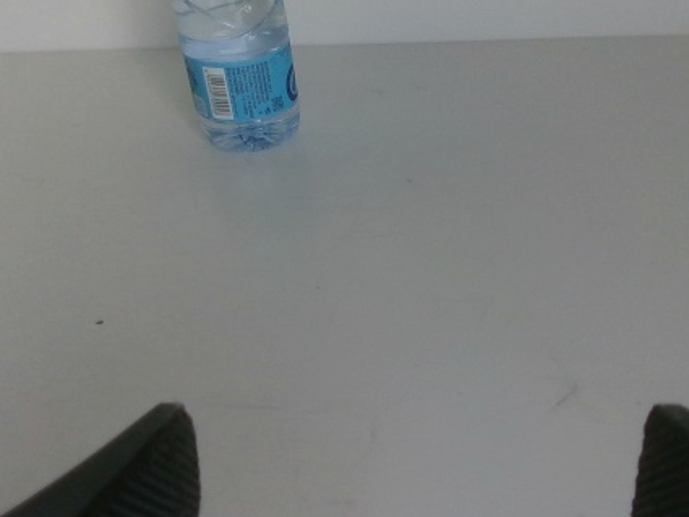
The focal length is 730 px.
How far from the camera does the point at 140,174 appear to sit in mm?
461

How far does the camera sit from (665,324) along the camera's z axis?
0.32 metres

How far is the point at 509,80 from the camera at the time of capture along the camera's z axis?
0.53m

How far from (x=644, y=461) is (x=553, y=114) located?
404 mm

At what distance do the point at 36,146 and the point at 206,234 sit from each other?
171mm

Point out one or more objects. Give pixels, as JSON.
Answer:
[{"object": "water bottle", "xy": [239, 55]}]

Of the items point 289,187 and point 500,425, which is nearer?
point 500,425

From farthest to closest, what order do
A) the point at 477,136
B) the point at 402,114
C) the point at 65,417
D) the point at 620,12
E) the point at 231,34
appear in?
the point at 620,12 > the point at 402,114 > the point at 477,136 > the point at 231,34 > the point at 65,417

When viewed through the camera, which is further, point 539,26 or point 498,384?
point 539,26

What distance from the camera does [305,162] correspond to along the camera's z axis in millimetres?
460

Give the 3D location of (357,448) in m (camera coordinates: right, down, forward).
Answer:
(0.005, 0.073, 0.283)

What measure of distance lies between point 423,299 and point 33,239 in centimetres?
22.0

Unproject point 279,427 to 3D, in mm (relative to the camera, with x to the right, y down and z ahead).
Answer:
(-26, 67, 295)

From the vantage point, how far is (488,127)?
47.7 centimetres

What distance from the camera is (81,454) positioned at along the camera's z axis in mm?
292

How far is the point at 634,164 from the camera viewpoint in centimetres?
42.9

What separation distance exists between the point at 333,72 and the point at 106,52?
7.98 inches

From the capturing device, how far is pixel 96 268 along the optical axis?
38.8cm
